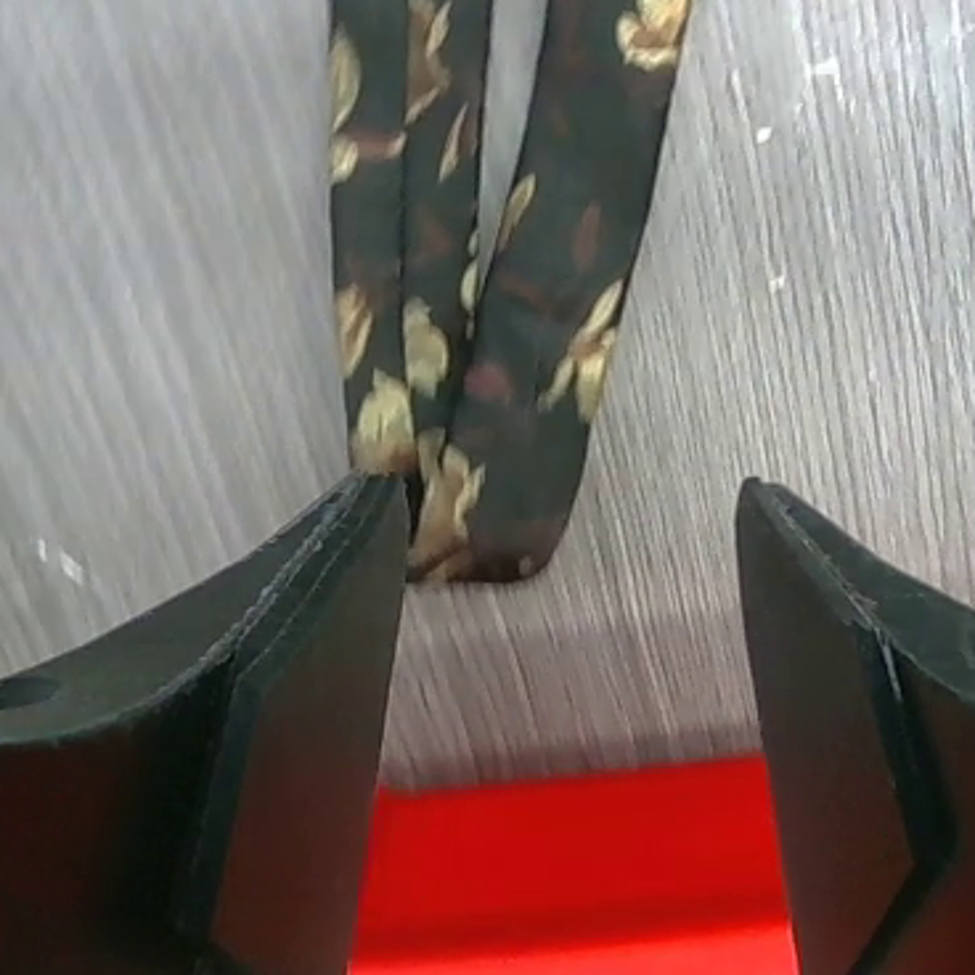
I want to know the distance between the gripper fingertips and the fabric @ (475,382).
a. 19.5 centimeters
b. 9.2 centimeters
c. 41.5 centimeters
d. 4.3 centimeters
b. 9.2 centimeters
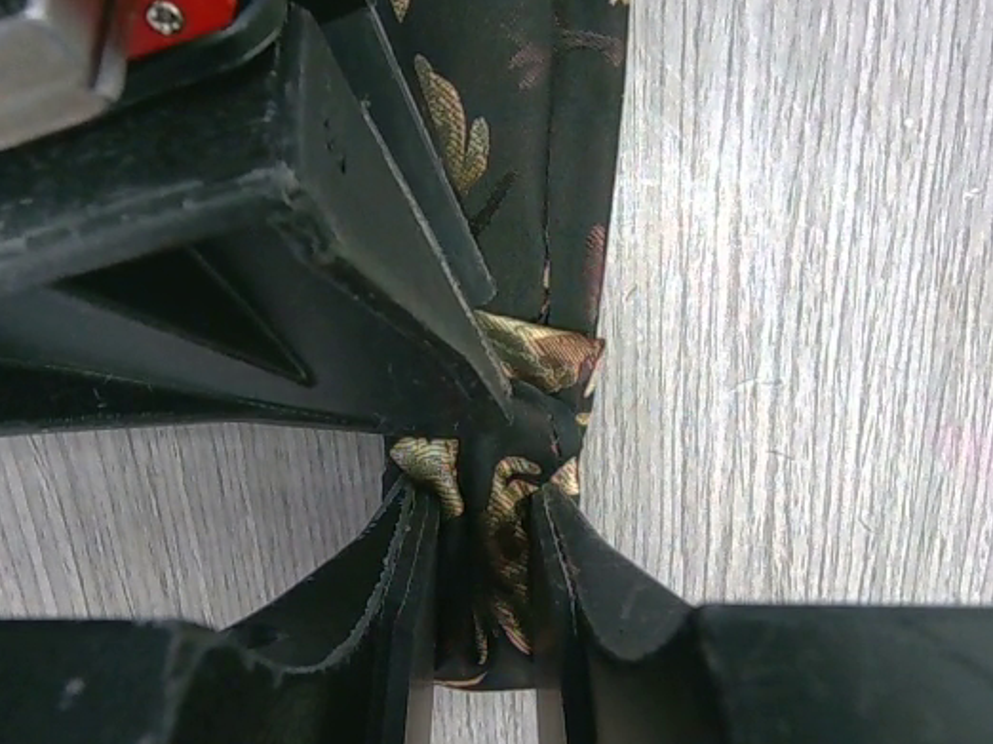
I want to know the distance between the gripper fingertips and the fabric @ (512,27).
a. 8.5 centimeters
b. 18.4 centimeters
a. 8.5 centimeters
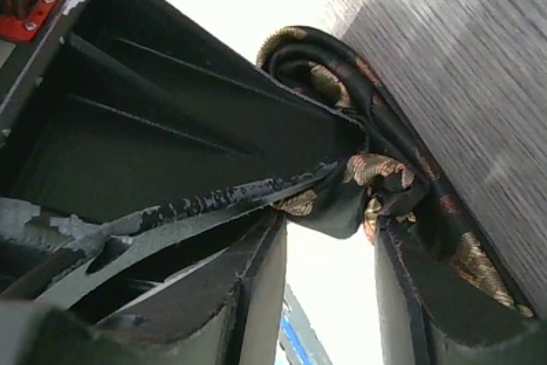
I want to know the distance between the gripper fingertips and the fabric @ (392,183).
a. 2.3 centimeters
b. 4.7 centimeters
a. 2.3 centimeters
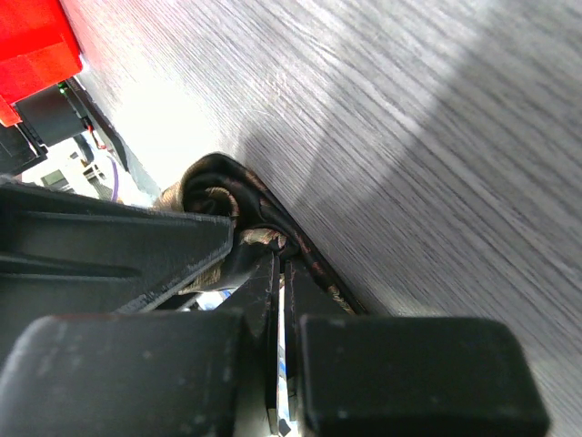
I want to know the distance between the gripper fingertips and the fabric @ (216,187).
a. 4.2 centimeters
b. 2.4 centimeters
a. 4.2 centimeters
